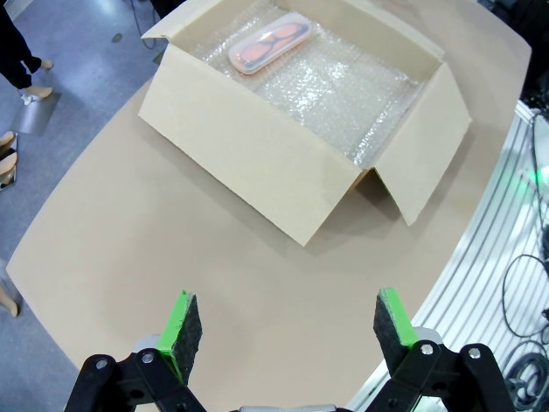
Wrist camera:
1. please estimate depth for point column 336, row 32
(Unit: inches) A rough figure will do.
21 in.
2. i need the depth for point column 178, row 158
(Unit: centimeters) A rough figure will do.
48 cm.
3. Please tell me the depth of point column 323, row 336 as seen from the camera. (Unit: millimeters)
420 mm.
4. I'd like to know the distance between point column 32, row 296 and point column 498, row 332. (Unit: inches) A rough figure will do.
37 in.
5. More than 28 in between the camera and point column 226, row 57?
No.
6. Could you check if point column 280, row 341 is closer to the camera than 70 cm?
Yes.
